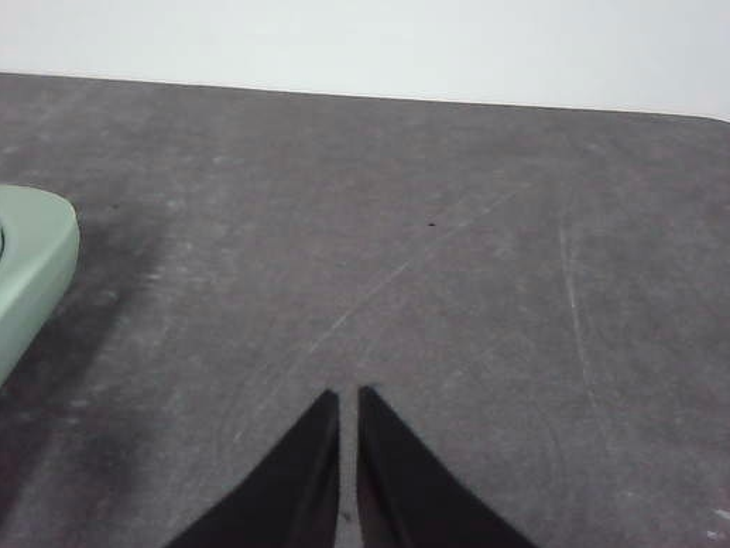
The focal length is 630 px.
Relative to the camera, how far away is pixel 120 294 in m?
0.360

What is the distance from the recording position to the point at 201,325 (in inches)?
13.51

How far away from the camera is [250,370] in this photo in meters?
0.318

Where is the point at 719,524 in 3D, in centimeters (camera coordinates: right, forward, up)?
(14.5, 26.9, -10.3)

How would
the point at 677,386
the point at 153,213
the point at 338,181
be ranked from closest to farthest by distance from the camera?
the point at 677,386 < the point at 153,213 < the point at 338,181

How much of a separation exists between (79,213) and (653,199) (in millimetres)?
448

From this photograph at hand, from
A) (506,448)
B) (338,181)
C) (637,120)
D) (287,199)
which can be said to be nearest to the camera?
(506,448)

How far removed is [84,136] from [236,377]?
1.123 ft

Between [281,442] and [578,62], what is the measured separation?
67.6cm

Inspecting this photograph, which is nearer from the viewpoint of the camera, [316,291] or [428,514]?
[428,514]

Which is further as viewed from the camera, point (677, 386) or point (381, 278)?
point (381, 278)

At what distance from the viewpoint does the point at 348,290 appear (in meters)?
0.385

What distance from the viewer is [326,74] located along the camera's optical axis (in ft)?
2.267

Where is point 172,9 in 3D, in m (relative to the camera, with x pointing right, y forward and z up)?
(-0.201, 0.658, 0.278)

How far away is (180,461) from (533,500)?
0.485 ft

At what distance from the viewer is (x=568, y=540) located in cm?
25.6

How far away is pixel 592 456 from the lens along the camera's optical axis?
29.3 cm

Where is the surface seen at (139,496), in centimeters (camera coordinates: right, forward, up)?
(-8.9, 25.1, -8.8)

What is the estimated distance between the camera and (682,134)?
685 millimetres

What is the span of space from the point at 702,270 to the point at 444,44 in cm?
36.3

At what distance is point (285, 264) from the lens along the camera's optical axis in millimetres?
402

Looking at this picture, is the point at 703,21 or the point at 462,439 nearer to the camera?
the point at 462,439

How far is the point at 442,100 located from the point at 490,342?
425 millimetres
